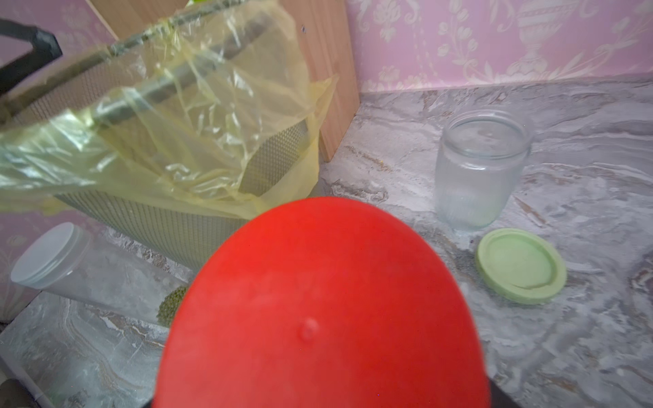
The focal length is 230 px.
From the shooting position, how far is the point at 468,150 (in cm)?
21.9

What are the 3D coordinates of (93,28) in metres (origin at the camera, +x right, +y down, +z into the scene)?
(-0.542, -0.370, 0.528)

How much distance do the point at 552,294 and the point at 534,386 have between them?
0.08 metres

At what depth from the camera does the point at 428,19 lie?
1.533ft

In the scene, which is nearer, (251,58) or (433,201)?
(251,58)

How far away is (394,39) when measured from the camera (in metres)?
0.51

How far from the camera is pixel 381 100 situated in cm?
55.2

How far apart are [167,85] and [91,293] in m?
0.24

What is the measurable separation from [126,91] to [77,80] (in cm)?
20.9

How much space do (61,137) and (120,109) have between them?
0.03 metres

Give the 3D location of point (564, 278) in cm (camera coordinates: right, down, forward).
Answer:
(24.3, 7.5, 23.4)

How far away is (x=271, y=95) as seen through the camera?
0.442 ft

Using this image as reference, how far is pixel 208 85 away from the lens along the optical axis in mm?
111

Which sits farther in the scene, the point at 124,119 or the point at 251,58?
the point at 251,58

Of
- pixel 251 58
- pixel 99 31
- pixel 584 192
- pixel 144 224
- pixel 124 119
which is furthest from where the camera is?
pixel 99 31

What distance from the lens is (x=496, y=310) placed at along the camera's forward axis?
24.5 cm

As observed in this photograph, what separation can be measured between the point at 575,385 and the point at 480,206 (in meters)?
0.16

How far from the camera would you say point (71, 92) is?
219mm

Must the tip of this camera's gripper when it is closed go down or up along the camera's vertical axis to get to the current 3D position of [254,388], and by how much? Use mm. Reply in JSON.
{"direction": "up", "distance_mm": 16}

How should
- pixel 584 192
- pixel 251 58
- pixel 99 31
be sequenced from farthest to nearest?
pixel 99 31
pixel 584 192
pixel 251 58

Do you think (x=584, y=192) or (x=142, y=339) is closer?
(x=584, y=192)

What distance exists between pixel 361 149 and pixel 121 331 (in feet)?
1.60

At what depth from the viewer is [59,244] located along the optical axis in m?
0.20

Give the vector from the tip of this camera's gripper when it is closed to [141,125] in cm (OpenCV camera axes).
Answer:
(-8.6, -8.3, 1.0)

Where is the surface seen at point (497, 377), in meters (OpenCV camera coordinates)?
(0.160, 0.155, 0.213)

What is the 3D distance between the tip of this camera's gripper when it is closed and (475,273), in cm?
25.2

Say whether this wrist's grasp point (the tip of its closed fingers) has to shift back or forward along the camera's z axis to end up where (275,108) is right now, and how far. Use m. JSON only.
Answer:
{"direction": "forward", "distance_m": 0.041}
